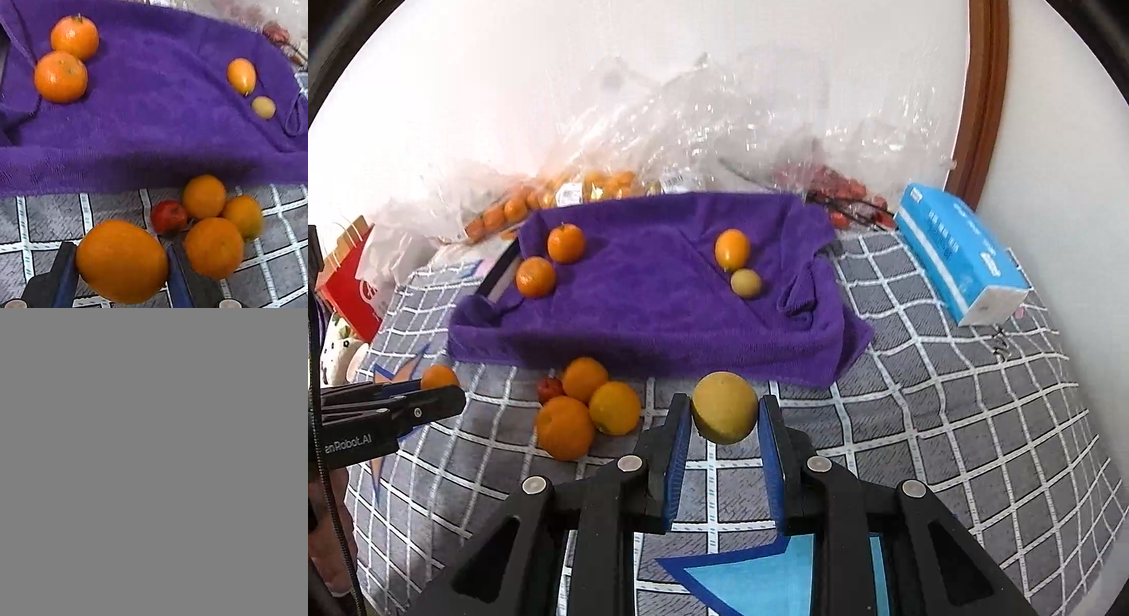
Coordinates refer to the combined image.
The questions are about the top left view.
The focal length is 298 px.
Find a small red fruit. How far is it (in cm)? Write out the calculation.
Position in the image: (169, 217)
Edges: (151, 223), (186, 211)
Apparent span = sqrt((186 - 151)^2 + (223 - 211)^2) = 37 px
Physical span ≈ 2.4 cm
Depth = focal length * physical span / apparent span = 298 * 2.4 / 37 = 19.3 cm
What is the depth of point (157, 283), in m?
0.106
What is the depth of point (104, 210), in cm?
19.5
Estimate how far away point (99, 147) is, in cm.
21.3
